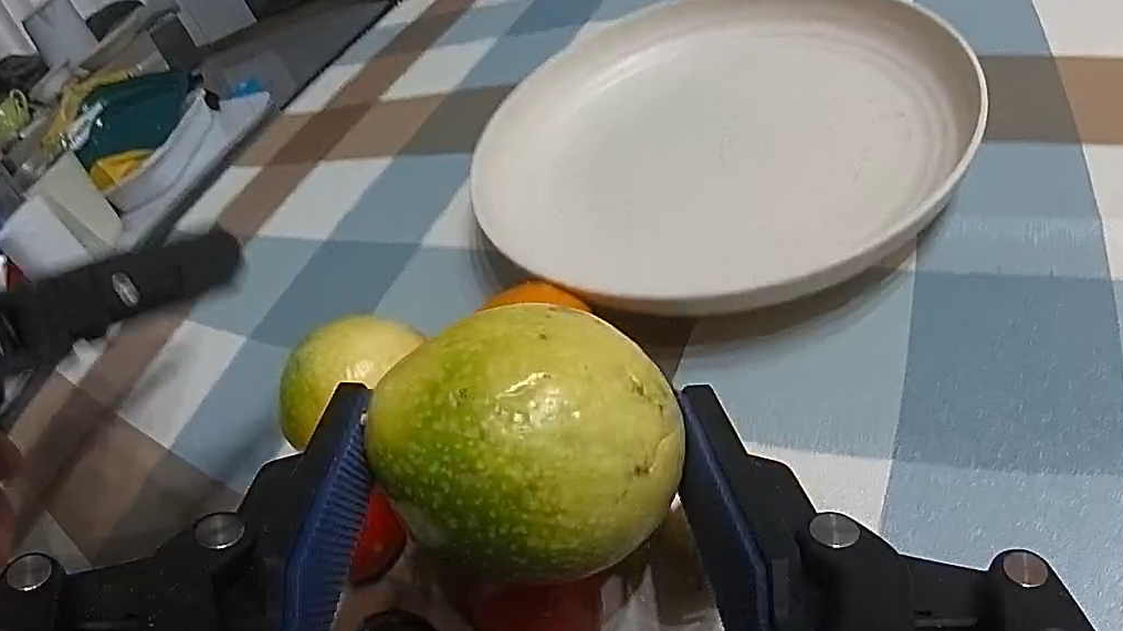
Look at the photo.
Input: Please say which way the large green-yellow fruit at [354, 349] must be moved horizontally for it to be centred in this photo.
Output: Right.
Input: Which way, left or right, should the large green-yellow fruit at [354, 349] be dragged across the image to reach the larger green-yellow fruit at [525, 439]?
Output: Right.
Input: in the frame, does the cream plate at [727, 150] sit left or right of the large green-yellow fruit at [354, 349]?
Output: Right.
